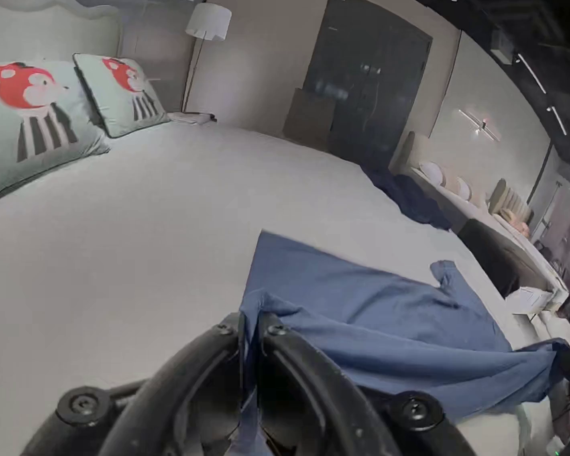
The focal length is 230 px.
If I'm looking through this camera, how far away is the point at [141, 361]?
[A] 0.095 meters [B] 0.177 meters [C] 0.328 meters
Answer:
B
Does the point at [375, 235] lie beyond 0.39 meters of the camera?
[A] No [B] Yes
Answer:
B
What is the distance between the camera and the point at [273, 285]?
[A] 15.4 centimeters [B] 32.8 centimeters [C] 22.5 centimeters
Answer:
B
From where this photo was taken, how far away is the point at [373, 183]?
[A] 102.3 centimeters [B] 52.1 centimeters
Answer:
A
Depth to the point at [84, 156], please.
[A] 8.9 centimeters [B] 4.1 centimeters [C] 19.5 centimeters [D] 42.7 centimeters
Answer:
D
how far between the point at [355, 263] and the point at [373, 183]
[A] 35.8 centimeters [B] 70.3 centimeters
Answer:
B
